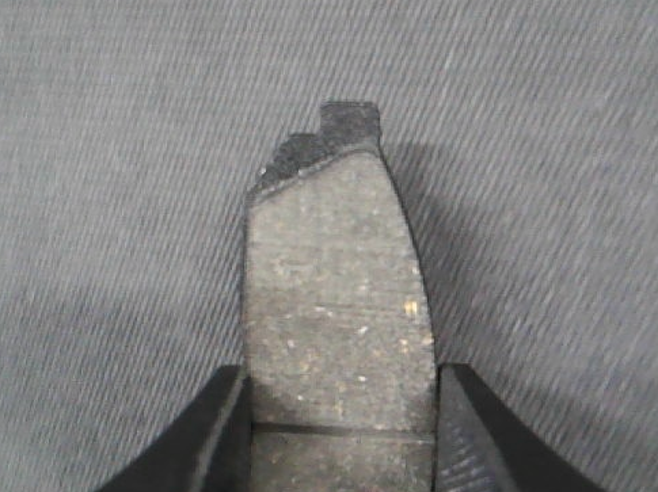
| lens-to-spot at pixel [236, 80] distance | 152 mm |
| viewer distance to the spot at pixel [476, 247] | 138 mm |
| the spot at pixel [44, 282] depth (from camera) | 171 mm |
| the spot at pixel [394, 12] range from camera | 140 mm |
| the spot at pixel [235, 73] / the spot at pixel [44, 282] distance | 72 mm |
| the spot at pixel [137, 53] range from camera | 159 mm |
